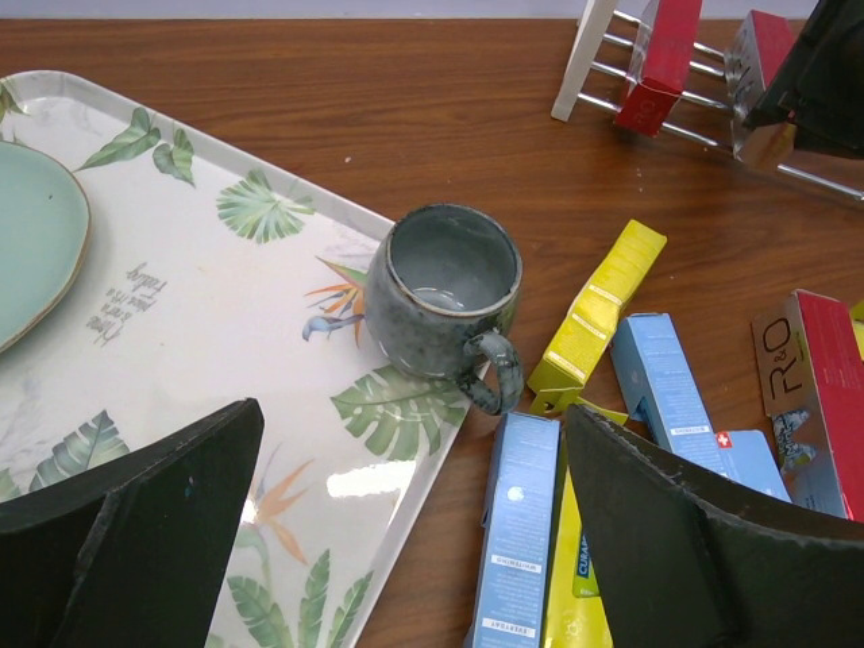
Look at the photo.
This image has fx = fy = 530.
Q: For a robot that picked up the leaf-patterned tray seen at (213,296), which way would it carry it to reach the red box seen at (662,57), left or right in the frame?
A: right
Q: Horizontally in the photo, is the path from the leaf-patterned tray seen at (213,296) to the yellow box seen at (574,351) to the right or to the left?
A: right
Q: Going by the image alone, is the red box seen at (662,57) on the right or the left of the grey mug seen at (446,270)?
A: right
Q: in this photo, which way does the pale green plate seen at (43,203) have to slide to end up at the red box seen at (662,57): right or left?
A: right
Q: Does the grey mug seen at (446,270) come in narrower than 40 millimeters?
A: no
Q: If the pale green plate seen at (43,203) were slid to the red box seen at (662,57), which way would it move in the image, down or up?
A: up
